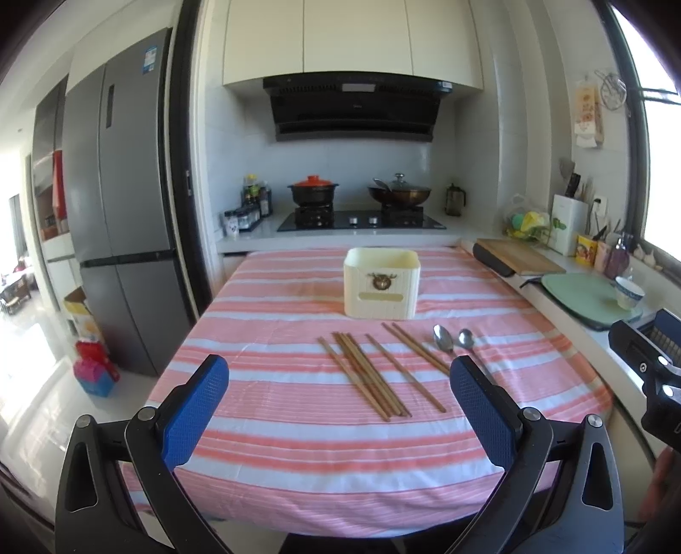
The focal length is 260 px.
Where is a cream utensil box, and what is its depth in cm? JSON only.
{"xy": [379, 278], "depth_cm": 53.5}
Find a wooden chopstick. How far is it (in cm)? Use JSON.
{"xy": [353, 377], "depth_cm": 42.0}
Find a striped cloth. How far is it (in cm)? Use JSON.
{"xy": [294, 453], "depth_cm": 28.7}
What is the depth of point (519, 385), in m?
0.357
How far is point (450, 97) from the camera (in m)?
1.153
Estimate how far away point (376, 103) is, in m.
1.119
